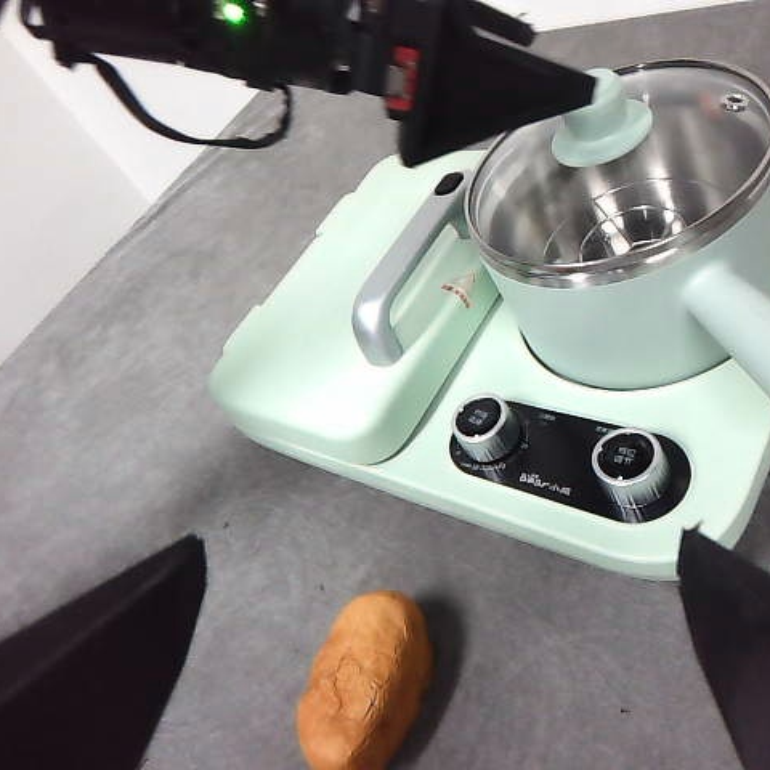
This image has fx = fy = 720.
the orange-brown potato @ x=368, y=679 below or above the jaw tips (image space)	below
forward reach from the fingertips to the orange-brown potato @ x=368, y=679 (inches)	6.9
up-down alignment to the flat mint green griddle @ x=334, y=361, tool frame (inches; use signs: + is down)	+3.1
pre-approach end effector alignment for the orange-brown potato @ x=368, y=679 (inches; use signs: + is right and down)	(-1.4, +7.6)
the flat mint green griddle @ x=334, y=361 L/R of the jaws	left
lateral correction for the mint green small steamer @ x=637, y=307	right
